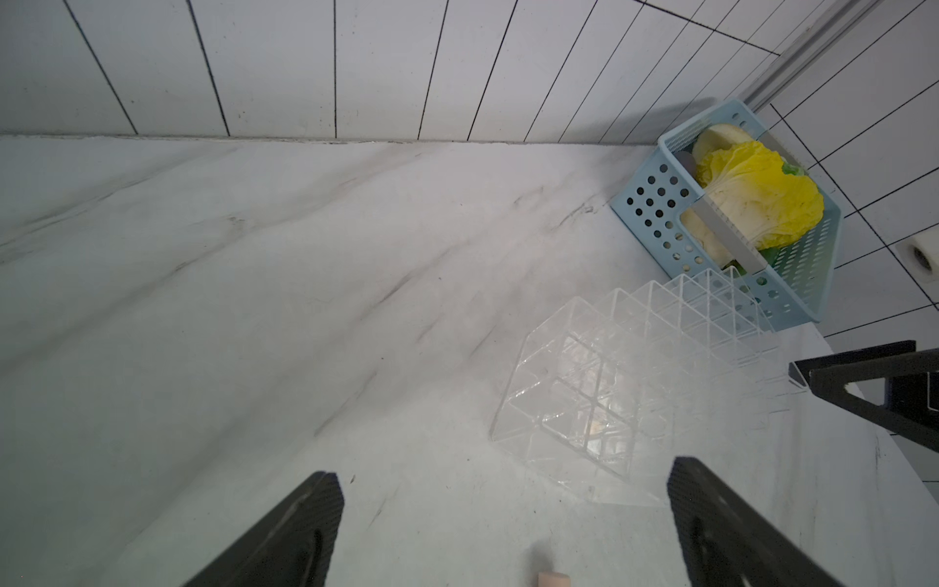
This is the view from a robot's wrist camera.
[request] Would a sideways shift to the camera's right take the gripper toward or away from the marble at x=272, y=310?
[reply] away from
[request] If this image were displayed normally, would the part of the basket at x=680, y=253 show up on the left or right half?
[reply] right
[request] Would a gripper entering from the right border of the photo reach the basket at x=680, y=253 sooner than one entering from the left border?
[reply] yes
